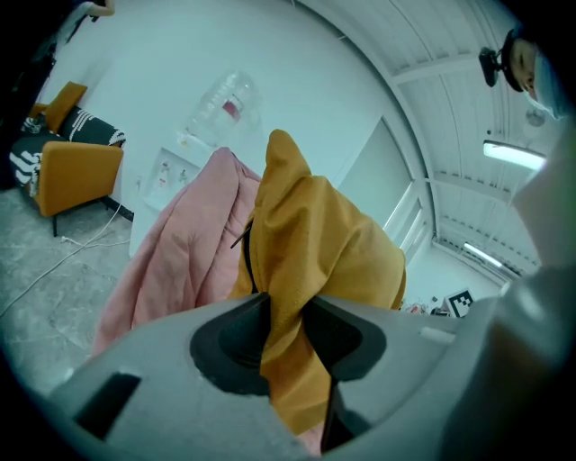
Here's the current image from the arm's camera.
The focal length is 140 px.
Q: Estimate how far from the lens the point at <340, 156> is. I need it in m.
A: 1.198 meters.
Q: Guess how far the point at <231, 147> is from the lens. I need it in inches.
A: 34.1 inches.
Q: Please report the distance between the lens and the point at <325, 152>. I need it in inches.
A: 44.6 inches.
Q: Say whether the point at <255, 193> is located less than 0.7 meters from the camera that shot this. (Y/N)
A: Y.
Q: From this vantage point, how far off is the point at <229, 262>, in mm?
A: 378 millimeters.
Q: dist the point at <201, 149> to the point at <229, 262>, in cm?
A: 60.4 centimeters.
